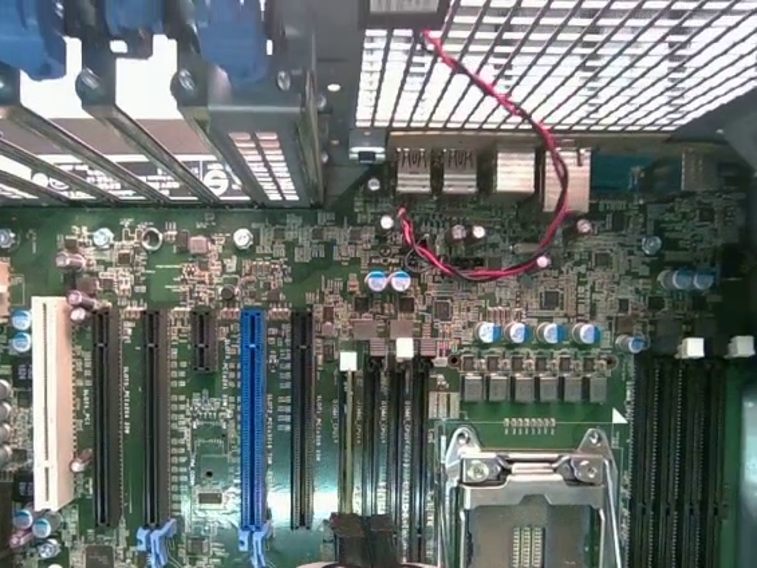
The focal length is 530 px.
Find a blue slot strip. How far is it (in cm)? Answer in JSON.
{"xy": [253, 501], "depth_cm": 21.8}
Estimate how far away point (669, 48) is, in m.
0.125
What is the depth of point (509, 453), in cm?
22.2
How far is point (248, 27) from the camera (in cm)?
9.7
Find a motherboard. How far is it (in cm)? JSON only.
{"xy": [233, 381], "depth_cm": 22.4}
